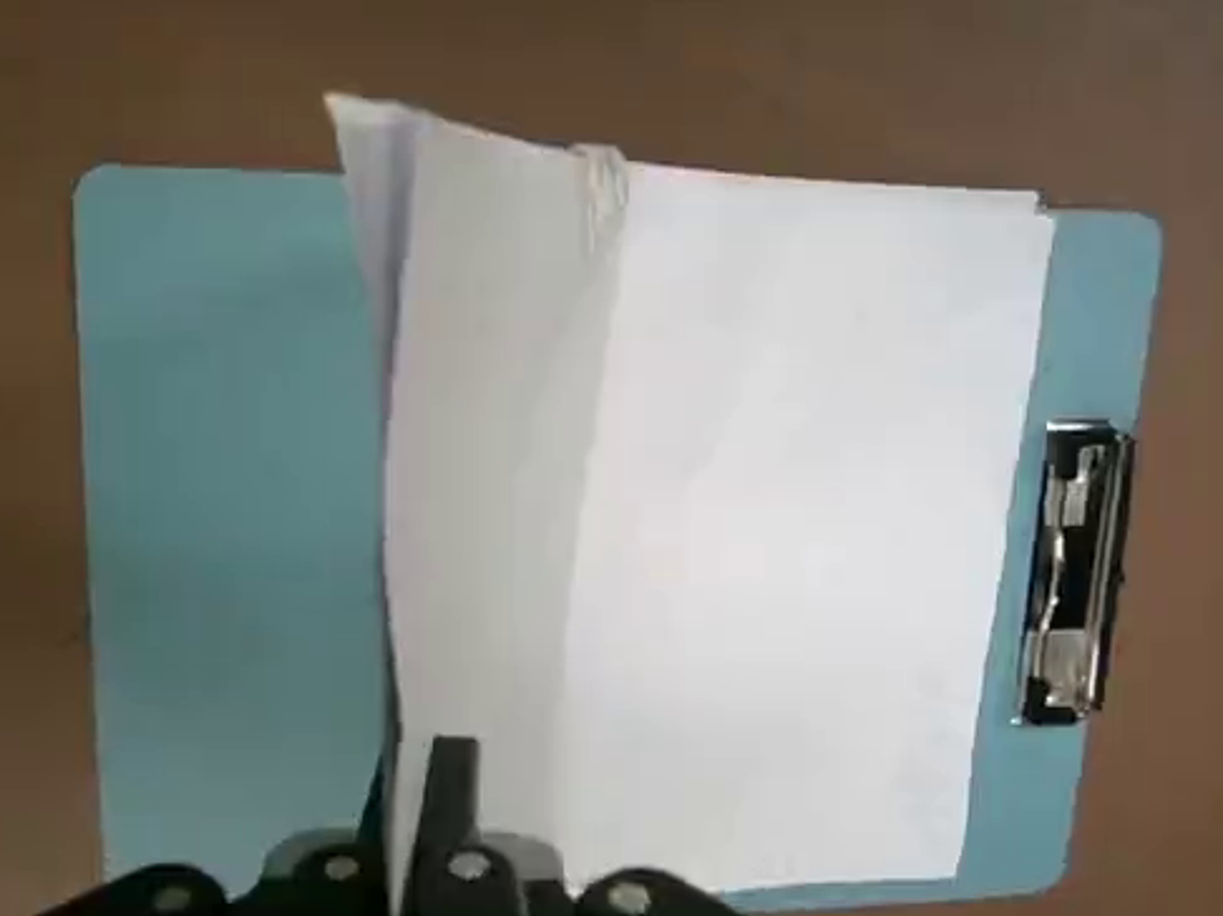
Operator: What's the overall length of the clip @ (x=1075, y=577) (m)?
Robot: 0.099
Operator: How far does the clip @ (x=1075, y=577) lie from the point of view of this shot (m)?
Robot: 0.303
